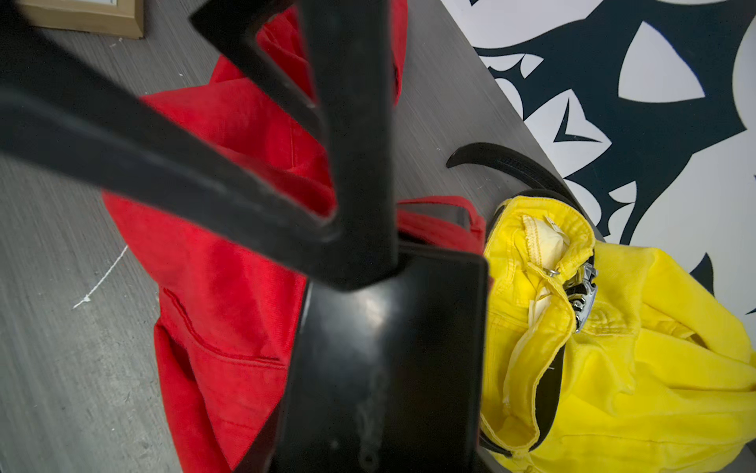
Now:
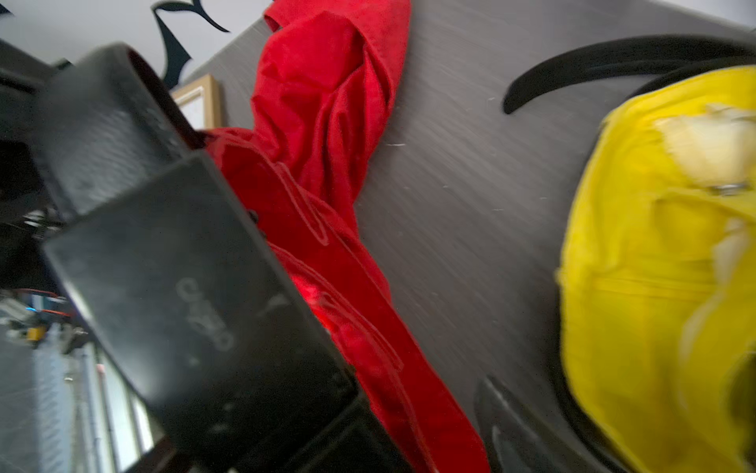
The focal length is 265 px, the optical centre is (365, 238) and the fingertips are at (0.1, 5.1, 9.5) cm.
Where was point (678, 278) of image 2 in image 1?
[513, 316]
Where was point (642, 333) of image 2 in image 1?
[491, 349]
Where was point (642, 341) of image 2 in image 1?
[491, 354]
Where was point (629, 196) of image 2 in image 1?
[504, 258]
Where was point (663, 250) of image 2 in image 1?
[511, 297]
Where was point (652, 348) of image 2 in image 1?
[494, 359]
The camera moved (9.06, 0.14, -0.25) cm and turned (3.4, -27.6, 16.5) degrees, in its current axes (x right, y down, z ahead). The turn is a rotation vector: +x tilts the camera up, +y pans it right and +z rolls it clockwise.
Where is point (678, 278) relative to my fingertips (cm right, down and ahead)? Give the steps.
Match in image 1: (513, 316)
Lens distortion: small
Corrected for the turn = (513, 316) rotated by (-3.4, 27.6, -16.5) degrees = (814, 287)
Parallax in x = 814 - 678 = 136 px
Pixels from centre = 814 - 365 = 449 px
Depth = (focal length · move right - pixels from centre · move ahead) / parallax = (265 · 9.06 - 449 · (-0.25)) / 136 = (2400.9 - (-112.25)) / 136 = 2513.15 / 136 = 18.5 cm
Right of the camera ≈ 22.0 cm
Down from the camera ≈ 2.6 cm
From the fingertips = (right, down, depth) - fingertips = (22.0, 2.6, 18.5) - (0.1, 5.1, 9.5) = (21.9, -2.5, 9.0) cm
If I closed now, would that point be between the fingertips? no
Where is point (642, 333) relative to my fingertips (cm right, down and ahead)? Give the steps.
Match in image 1: (491, 349)
Lens distortion: small
Corrected for the turn = (491, 349) rotated by (-3.4, 27.6, -16.5) degrees = (782, 346)
Parallax in x = 782 - 642 = 140 px
Pixels from centre = 782 - 365 = 417 px
Depth = (focal length · move right - pixels from centre · move ahead) / parallax = (265 · 9.06 - 417 · (-0.25)) / 140 = (2400.9 - (-104.25)) / 140 = 2505.15 / 140 = 17.9 cm
Right of the camera ≈ 18.9 cm
Down from the camera ≈ 6.0 cm
From the fingertips = (right, down, depth) - fingertips = (18.9, 6.0, 17.9) - (0.1, 5.1, 9.5) = (18.8, 0.9, 8.4) cm
If I closed now, would that point be between the fingertips? no
